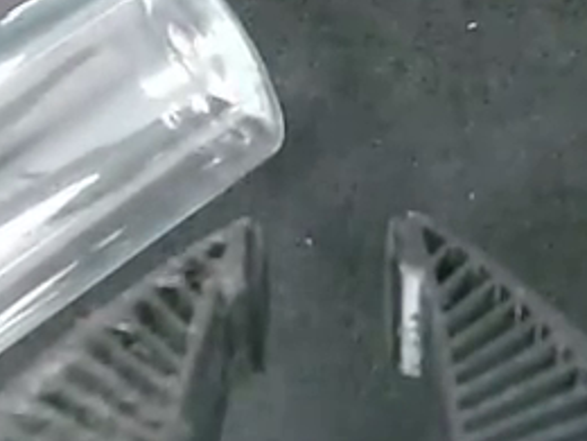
Find out if the spot at pixel (552, 23) is farther than 30 cm from the camera
(yes/no)
No
Find out if the spot at pixel (484, 344) is farther than 23 cm from the camera
(yes/no)
No
Find out if the spot at pixel (249, 87) is farther than 31 cm from the camera
(yes/no)
No
